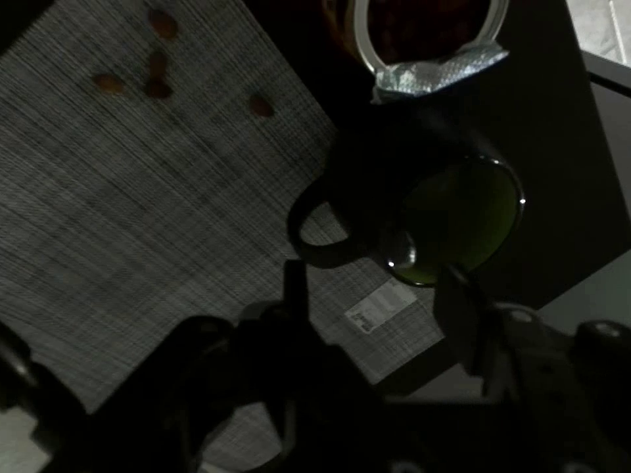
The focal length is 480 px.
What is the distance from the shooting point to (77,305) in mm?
358

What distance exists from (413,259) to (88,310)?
25.0 cm

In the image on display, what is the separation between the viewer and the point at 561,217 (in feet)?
1.495

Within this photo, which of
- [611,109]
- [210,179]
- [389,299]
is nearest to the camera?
[210,179]

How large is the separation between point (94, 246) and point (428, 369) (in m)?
0.374

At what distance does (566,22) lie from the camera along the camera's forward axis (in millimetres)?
345

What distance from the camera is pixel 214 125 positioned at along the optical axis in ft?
1.016

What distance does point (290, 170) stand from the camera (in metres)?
0.347

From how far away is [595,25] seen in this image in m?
1.203

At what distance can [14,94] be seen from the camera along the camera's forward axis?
26.3 cm

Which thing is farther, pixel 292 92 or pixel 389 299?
pixel 389 299

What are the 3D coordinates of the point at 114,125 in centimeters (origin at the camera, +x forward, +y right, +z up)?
(29.0, -12.4, 6.8)

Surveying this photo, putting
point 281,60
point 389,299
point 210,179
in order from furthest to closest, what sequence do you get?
point 389,299 > point 210,179 > point 281,60

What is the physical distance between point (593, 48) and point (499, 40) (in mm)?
1109

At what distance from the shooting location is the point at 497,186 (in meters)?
0.271

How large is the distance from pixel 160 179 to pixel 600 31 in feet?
4.203

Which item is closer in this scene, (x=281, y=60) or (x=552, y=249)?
(x=281, y=60)

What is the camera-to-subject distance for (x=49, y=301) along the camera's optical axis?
13.72 inches

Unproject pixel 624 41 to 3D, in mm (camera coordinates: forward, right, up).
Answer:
(1253, 765, 484)

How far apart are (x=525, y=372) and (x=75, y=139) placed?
28.1cm

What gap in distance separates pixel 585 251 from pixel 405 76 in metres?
0.330

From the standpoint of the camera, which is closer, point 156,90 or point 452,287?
point 452,287

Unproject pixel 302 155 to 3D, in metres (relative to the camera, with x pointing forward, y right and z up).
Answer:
(0.342, -0.010, 0.058)
